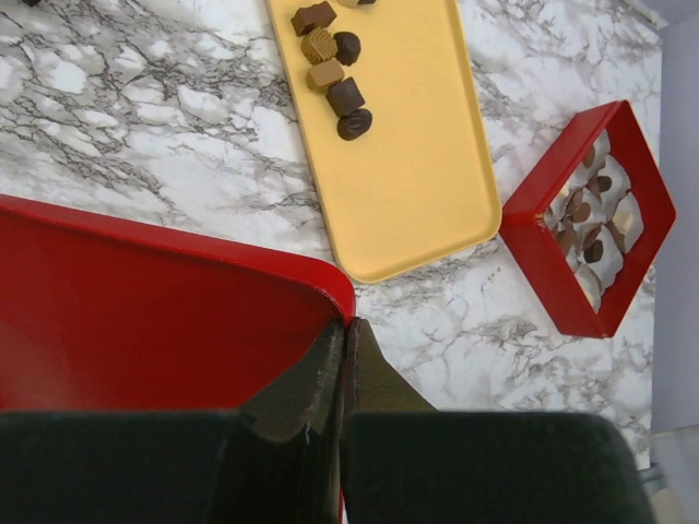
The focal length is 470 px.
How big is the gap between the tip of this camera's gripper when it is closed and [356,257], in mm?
294

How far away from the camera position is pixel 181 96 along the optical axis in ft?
1.210

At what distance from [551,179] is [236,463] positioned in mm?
560

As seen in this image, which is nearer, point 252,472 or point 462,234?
point 252,472

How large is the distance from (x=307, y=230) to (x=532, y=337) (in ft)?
1.077

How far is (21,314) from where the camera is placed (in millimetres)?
190

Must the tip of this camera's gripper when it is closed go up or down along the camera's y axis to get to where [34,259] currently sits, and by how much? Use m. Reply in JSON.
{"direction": "up", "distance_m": 0.022}

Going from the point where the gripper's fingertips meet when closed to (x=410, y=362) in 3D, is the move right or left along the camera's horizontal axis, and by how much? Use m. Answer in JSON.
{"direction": "right", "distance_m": 0.062}

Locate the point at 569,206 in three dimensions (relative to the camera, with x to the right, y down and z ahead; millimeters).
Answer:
(284, -71, 596)

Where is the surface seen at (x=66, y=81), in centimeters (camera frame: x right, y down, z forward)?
(-19.3, -12.3, 33.1)

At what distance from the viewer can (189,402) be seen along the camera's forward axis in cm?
17.9

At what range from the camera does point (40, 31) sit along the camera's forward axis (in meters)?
0.324

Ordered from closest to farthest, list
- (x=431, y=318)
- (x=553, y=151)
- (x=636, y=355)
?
(x=431, y=318) → (x=553, y=151) → (x=636, y=355)

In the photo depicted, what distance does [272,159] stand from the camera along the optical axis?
406 millimetres

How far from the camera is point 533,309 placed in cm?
57.6

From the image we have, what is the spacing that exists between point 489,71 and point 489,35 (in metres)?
0.043

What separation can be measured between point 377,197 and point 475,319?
183 mm

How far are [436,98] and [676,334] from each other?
1.895ft

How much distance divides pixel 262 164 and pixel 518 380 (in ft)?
1.273

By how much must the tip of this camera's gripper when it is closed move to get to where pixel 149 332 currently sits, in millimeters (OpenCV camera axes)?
(-70, 4, 20)

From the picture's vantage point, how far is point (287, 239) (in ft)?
1.348

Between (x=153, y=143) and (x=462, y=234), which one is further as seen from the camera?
(x=462, y=234)

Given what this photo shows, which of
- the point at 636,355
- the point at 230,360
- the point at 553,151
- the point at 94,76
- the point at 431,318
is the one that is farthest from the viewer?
the point at 636,355

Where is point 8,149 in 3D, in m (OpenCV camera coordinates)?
(-0.219, -0.073, 0.313)

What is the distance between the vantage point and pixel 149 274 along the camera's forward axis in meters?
0.156

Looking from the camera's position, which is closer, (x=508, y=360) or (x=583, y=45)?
(x=508, y=360)

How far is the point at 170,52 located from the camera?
366 mm
